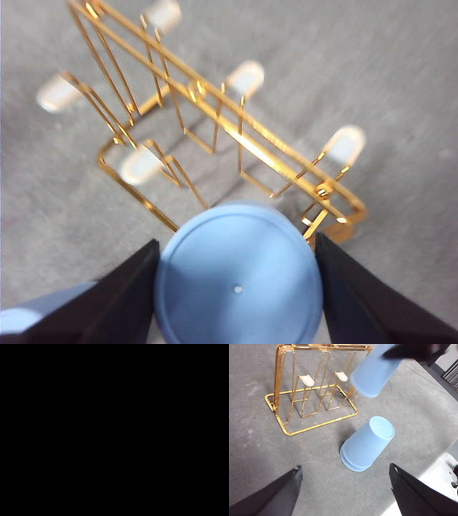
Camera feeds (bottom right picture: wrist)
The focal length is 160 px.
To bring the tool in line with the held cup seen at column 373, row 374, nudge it right.
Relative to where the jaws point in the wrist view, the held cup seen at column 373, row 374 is 62 mm up.
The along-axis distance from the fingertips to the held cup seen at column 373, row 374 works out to 194 mm.
